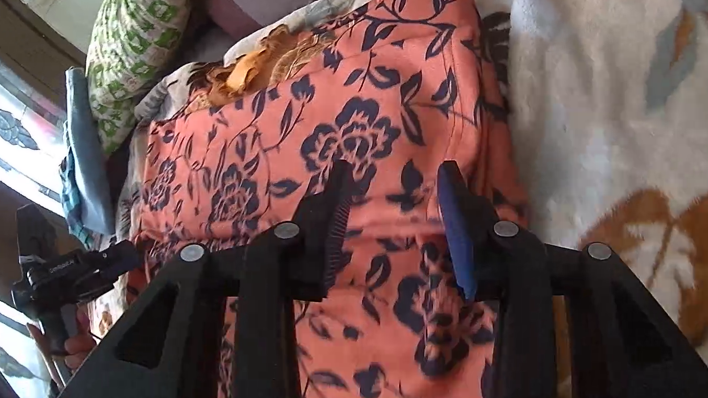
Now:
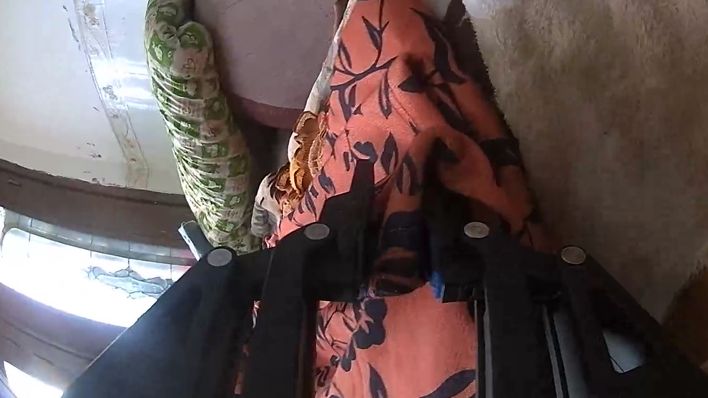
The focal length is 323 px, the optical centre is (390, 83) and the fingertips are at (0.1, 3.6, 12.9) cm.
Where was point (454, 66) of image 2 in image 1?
[487, 50]
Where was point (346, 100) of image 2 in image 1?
[376, 32]
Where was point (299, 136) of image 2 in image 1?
[269, 41]
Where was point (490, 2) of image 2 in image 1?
[534, 29]
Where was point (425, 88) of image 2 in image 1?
[473, 54]
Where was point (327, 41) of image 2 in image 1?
out of view
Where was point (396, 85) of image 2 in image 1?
[457, 40]
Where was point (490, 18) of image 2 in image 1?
[530, 37]
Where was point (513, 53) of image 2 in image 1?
[533, 62]
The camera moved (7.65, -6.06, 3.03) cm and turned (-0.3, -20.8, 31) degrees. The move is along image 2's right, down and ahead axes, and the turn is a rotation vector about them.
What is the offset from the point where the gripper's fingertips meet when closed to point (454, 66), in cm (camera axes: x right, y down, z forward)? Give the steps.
Match in image 1: (487, 50)
Lens distortion: small
With the camera's turn undone = (487, 50) rotated by (0.3, 20.8, -31) degrees = (591, -47)
Disparity in x = 591 − 454 = 137 px
Pixels from centre = 591 − 390 = 201 px
Depth = (focal length × move right − pixels from centre × move ahead) / disparity = (323 × 7.65 − 201 × 3.03) / 137 = (2470.95 − 609.03) / 137 = 1861.92 / 137 = 13.6 cm
Right of the camera = (x − centre x) × depth / focal length = (454 − 390) × 13.6 / 323 = 2.7 cm
Down from the camera = (y − centre y) × depth / focal length = (66 − 83) × 13.6 / 323 = -0.7 cm
From the fingertips = (right, down, depth) − fingertips = (2.7, -0.7, 13.6) − (0.1, 3.6, 12.9) = (2.6, -4.3, 0.7) cm
Between the fingers? no
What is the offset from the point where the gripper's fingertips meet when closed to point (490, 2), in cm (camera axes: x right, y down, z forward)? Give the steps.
Match in image 1: (534, 29)
Lens distortion: small
With the camera's turn undone = (534, 29) rotated by (0.3, 20.8, -31) degrees = (635, -106)
Disparity in x = 635 − 490 = 145 px
Pixels from centre = 635 − 390 = 245 px
Depth = (focal length × move right − pixels from centre × move ahead) / disparity = (323 × 7.65 − 245 × 3.03) / 145 = (2470.95 − 742.35) / 145 = 1728.6 / 145 = 11.9 cm
Right of the camera ≈ 3.9 cm
Down from the camera ≈ -3.2 cm
From the fingertips = (right, down, depth) − fingertips = (3.9, -3.2, 11.9) − (0.1, 3.6, 12.9) = (3.8, -6.8, -1.0) cm
Between the fingers? no
